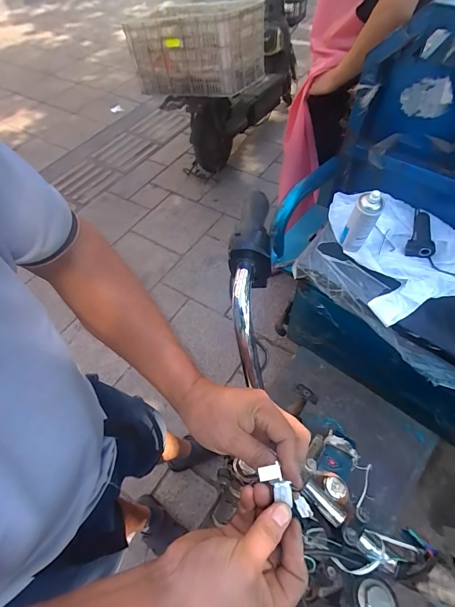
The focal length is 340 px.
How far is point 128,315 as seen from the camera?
37.8 cm

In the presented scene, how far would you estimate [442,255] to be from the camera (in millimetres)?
886

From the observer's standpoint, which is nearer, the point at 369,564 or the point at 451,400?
the point at 369,564

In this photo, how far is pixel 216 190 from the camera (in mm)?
2070

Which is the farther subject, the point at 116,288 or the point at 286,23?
the point at 286,23

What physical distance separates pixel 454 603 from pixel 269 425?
24.2 cm

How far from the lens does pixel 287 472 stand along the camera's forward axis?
318 millimetres

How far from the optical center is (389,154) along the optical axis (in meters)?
0.923

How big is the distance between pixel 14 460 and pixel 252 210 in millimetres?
394

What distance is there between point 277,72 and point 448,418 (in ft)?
6.905

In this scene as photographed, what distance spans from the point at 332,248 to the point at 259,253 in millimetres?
598

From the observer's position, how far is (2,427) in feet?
0.868

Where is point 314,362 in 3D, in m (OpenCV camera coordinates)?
(0.301, 0.205, 1.164)

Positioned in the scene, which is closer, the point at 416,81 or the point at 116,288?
the point at 116,288

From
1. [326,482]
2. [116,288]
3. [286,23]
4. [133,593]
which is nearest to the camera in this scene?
[133,593]

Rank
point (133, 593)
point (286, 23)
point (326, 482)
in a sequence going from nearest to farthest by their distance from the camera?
point (133, 593), point (326, 482), point (286, 23)

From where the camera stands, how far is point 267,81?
2.074m

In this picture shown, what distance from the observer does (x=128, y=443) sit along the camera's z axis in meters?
0.812

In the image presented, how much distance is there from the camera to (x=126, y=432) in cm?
78.6

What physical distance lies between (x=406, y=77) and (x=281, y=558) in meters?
0.984

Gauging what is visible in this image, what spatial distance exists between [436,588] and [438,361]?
0.594m

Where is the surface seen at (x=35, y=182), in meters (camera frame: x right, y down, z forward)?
(-0.184, -0.116, 0.323)

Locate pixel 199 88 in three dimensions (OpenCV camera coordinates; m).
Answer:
(-0.137, -1.037, 1.620)
